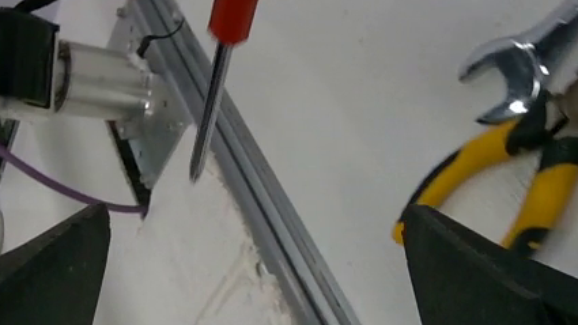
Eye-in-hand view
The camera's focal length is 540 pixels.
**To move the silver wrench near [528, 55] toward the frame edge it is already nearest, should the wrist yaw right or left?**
Left

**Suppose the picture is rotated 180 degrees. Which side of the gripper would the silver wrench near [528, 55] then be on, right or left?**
Left

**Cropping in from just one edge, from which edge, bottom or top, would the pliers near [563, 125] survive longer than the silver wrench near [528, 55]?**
Top

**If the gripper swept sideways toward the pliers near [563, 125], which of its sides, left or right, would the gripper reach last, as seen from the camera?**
Right

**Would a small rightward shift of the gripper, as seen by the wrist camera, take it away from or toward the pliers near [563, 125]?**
Toward

